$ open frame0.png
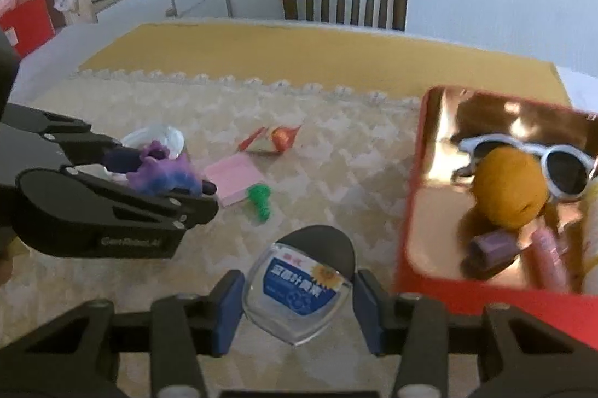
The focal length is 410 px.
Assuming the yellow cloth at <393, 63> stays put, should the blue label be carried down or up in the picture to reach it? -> Up.
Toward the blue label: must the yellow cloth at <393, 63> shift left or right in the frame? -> Left.
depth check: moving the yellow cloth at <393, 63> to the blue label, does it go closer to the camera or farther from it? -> Closer.
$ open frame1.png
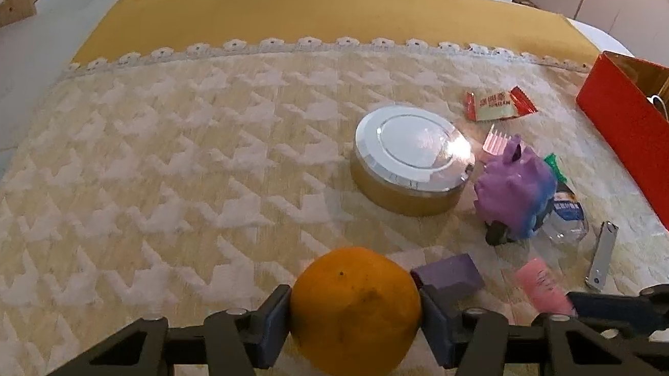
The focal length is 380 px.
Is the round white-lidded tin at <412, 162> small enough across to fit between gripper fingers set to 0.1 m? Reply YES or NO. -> YES.
